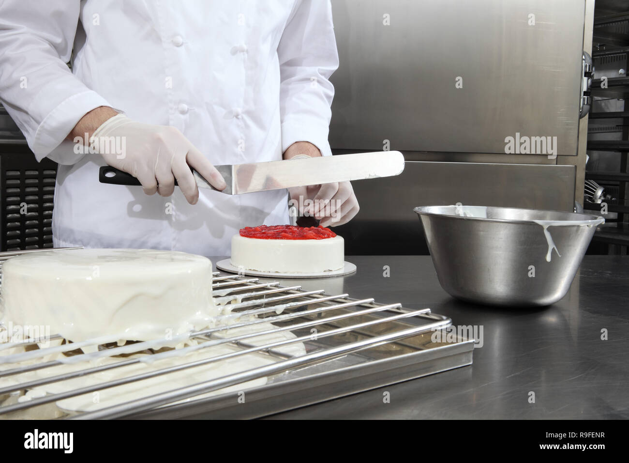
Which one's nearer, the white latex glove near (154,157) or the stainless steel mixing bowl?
The stainless steel mixing bowl, by the look of it.

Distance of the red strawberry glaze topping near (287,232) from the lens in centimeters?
It's about 127.5 centimeters away.

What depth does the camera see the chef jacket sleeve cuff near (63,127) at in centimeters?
119.2 centimeters from the camera.

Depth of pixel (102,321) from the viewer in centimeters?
It's roughly 85.0 centimeters from the lens.

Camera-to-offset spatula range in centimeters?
Maybe 111.7 centimeters.

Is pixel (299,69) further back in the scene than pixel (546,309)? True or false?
True

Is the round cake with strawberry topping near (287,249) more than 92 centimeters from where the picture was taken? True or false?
True

